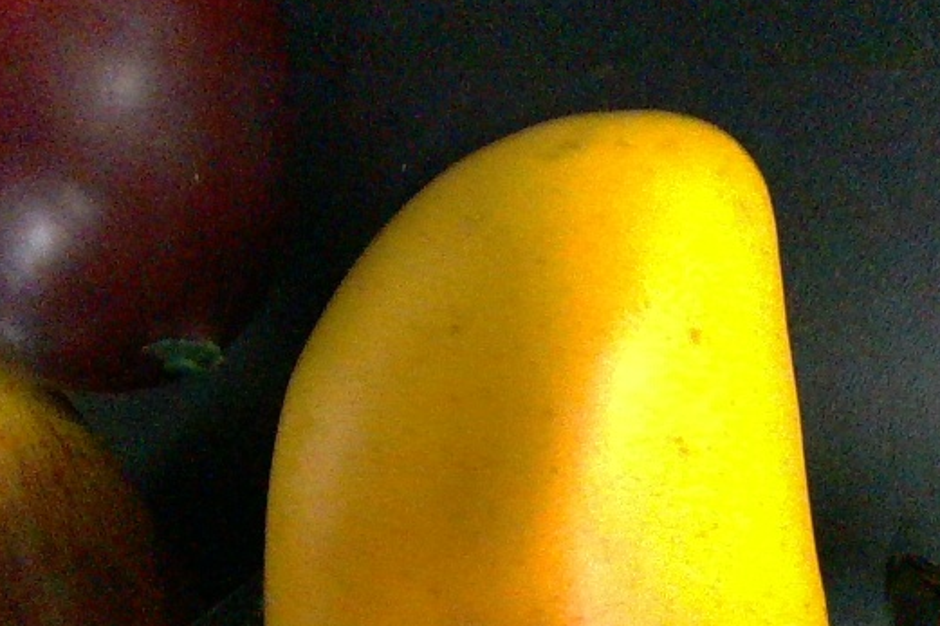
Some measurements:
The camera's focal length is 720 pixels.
- the mango at (545,498) offset above or below gripper aim (wrist camera): Up: 0.033 metres.
- the red apple at (114,157) lateral side: Left.
- TCP vertical move in camera frame for the red apple at (114,157): Up.
